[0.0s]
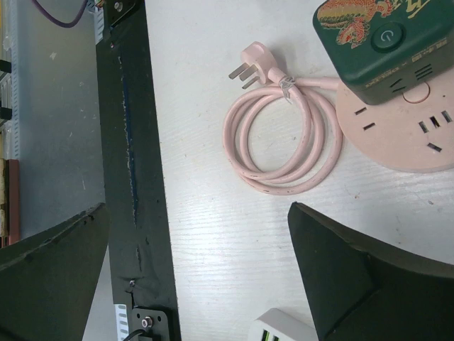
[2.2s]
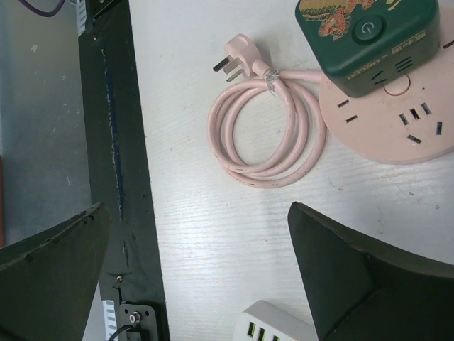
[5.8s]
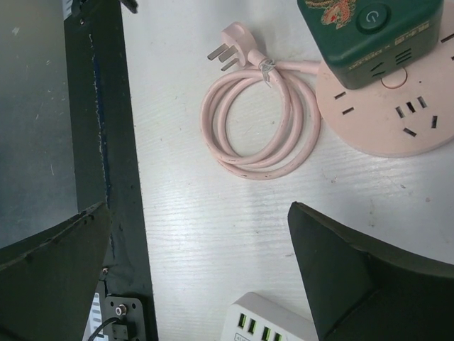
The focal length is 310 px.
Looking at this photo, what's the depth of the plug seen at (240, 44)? Its depth is about 26.2 centimetres.
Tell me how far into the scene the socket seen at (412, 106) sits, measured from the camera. 20.1 centimetres.
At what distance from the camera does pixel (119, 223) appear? 37.3 centimetres or so.
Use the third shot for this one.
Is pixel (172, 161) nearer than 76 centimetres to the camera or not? Yes.
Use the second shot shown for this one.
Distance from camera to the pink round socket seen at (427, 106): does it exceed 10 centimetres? Yes.
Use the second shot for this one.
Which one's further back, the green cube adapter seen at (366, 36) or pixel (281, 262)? The more distant is pixel (281, 262).
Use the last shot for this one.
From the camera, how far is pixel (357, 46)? It's roughly 16.3 centimetres from the lens.
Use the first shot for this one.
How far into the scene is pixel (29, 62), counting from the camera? About 65.6 centimetres from the camera.
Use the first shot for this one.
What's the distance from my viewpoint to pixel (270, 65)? Somewhere near 27.2 centimetres.
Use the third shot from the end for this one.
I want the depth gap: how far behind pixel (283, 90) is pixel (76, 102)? Looks like 25.2 centimetres.
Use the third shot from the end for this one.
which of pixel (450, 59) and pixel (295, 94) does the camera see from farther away It would be pixel (295, 94).
